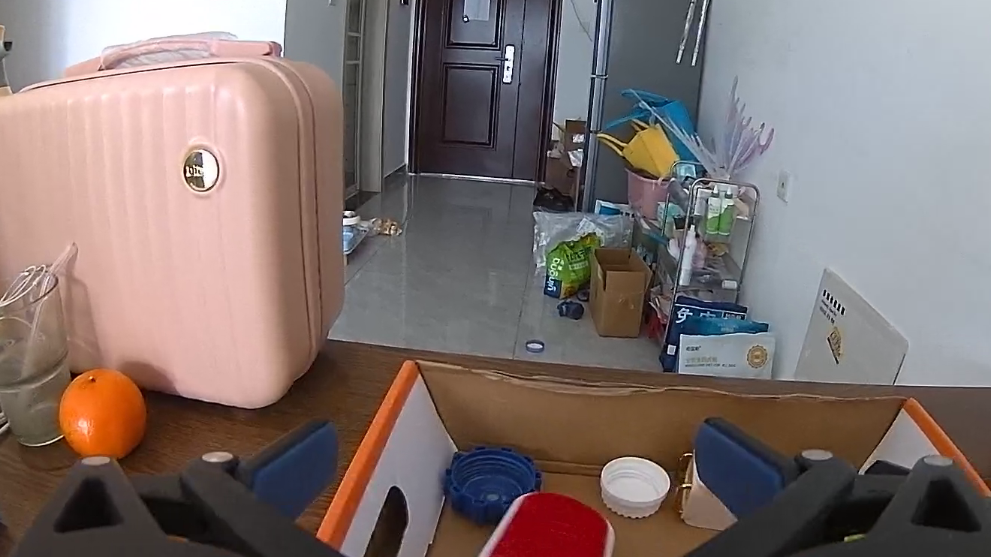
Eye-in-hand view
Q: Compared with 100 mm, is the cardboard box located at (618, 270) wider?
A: yes
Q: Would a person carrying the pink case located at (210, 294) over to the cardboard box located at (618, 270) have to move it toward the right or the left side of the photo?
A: right
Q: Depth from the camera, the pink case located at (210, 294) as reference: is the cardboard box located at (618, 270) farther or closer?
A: farther
